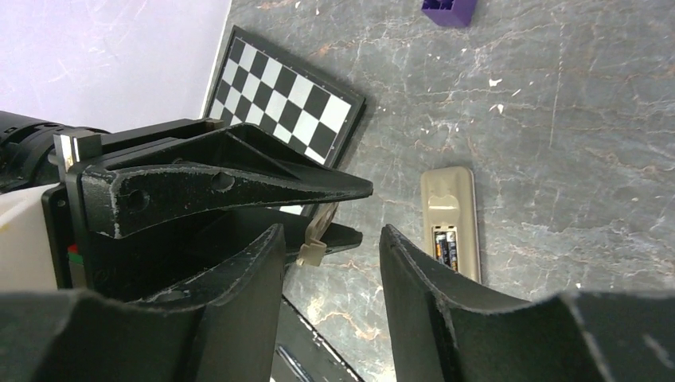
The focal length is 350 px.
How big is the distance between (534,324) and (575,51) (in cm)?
31.9

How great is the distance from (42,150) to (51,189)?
0.051 m

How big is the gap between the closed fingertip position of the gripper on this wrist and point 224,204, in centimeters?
4.6

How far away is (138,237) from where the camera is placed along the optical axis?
0.446ft

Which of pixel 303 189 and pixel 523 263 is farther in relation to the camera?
pixel 523 263

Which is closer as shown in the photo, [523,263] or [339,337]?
[523,263]

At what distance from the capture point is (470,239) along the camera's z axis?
0.307 m

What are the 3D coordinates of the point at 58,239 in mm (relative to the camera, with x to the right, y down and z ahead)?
(-94, 16, 116)

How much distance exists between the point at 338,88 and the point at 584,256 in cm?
29.3

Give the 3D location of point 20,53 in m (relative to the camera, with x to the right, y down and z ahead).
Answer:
(-0.471, -0.207, 0.510)

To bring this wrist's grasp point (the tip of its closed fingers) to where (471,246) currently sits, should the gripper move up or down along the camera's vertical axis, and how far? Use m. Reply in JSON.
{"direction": "down", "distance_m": 0.032}

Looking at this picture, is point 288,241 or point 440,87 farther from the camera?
point 440,87

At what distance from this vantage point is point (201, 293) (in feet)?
0.250

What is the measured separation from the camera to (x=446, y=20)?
321 mm

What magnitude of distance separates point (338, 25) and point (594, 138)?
1.024 ft

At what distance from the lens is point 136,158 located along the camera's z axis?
118 millimetres

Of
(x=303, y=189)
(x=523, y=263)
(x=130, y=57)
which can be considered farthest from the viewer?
(x=130, y=57)

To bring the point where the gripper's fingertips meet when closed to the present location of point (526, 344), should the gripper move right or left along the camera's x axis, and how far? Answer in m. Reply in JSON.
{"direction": "right", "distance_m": 0.022}

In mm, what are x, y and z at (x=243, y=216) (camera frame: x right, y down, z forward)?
(-51, 13, 191)

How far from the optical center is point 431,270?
9.3 cm

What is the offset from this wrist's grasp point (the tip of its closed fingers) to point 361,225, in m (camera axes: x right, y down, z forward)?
(0.032, 0.023, 0.257)

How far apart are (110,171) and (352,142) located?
327mm

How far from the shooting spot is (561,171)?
0.277 meters

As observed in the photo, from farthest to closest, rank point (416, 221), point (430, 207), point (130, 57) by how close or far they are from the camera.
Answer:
1. point (130, 57)
2. point (416, 221)
3. point (430, 207)

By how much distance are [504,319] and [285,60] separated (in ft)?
1.582

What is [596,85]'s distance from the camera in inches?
10.34

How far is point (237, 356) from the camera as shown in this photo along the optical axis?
65 millimetres
